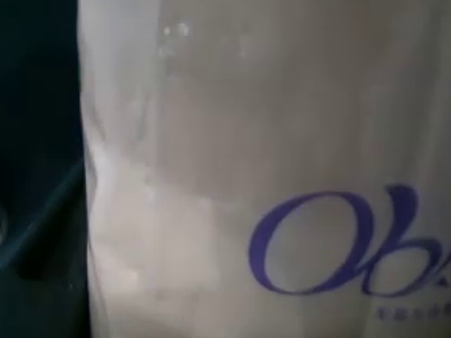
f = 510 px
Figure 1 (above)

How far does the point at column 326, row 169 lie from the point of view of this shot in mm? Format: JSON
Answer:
{"value_mm": 58}
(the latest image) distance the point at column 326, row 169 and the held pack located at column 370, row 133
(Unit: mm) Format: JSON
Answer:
{"value_mm": 6}
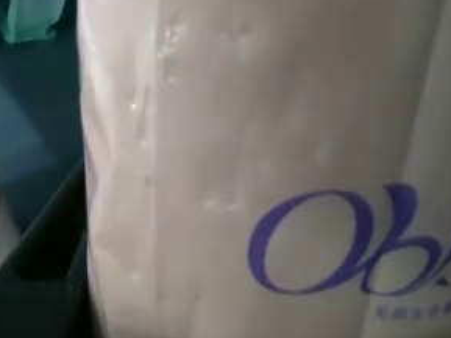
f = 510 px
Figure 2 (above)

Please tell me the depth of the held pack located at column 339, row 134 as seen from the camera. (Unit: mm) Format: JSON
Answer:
{"value_mm": 56}
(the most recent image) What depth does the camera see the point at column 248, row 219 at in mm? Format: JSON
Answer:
{"value_mm": 62}
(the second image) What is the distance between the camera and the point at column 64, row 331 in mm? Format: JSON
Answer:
{"value_mm": 75}
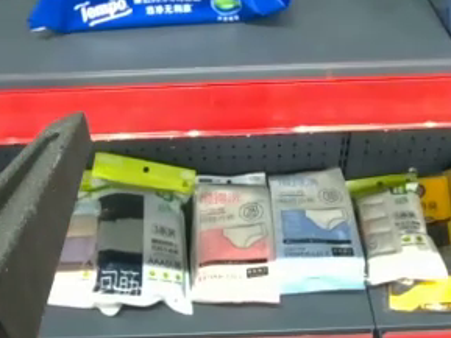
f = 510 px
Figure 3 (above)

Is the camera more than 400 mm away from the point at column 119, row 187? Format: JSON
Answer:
{"value": true}
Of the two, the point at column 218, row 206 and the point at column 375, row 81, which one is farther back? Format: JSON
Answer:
{"value": "point at column 218, row 206"}
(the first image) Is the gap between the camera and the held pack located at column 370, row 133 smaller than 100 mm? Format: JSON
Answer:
{"value": true}
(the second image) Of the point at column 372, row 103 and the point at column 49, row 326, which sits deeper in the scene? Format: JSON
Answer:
{"value": "point at column 49, row 326"}
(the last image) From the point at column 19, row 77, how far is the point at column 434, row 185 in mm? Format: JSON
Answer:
{"value_mm": 662}
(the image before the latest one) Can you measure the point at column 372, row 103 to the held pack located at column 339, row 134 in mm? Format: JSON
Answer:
{"value_mm": 5}
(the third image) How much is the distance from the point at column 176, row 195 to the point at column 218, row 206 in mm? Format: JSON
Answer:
{"value_mm": 68}
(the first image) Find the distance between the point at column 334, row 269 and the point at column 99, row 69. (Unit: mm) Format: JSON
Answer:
{"value_mm": 39}
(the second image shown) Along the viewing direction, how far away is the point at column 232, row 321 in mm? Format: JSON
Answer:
{"value_mm": 68}
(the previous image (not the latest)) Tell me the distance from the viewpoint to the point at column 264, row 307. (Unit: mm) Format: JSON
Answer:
{"value_mm": 67}
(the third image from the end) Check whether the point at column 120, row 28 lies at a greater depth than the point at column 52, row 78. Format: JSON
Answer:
{"value": false}
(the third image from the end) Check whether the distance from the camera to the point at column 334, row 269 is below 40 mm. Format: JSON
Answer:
{"value": false}
